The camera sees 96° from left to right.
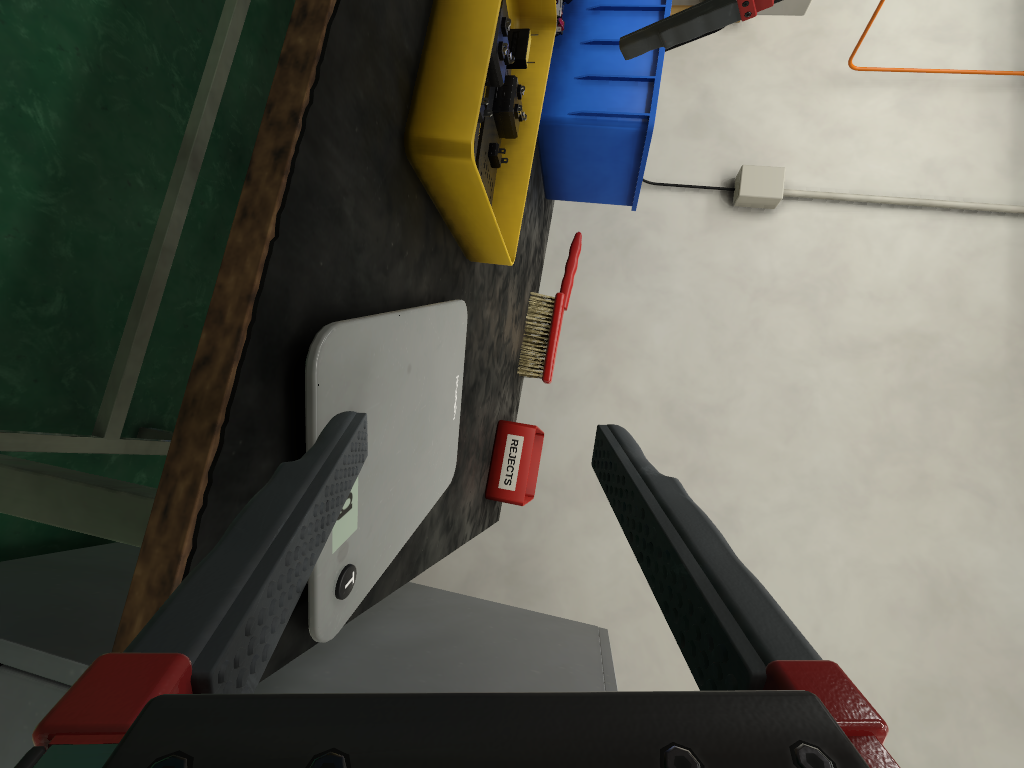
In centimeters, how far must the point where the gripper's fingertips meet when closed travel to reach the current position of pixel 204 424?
10.6

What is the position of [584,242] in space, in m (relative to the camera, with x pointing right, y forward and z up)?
(0.225, 1.435, 0.439)

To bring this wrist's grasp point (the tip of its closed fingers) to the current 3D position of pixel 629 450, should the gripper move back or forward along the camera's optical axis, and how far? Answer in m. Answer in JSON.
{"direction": "back", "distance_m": 0.019}

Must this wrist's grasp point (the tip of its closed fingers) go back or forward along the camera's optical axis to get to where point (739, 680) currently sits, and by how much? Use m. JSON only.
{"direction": "back", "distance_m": 0.090}

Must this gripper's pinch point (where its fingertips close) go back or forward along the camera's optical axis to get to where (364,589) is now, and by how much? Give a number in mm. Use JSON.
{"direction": "forward", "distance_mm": 109}

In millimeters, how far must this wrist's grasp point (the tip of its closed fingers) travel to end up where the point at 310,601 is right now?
136

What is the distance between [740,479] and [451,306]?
1163 millimetres

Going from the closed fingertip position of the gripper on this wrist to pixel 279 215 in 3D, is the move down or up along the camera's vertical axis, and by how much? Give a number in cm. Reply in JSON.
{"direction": "up", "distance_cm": 8.8}

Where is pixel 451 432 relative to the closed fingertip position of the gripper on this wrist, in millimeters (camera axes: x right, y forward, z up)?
(-43, 239, -22)

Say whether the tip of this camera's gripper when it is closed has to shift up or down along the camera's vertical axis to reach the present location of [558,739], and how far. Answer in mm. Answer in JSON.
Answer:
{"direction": "down", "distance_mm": 19}

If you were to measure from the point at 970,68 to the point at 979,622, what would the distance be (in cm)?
153.4

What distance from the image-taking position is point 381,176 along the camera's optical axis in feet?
0.85

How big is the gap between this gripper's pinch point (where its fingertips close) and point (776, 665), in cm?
11.0

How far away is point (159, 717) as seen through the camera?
0.05m

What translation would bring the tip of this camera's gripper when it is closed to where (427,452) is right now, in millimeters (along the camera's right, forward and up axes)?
(-54, 184, -32)

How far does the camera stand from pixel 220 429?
0.17 meters

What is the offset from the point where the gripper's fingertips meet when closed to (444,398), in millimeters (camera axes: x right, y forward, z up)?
(-44, 205, 8)

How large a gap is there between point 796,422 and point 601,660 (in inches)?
36.47

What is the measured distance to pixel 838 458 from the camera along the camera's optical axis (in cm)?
122.8

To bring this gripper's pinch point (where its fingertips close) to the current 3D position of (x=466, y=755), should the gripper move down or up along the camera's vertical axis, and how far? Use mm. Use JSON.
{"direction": "down", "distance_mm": 19}
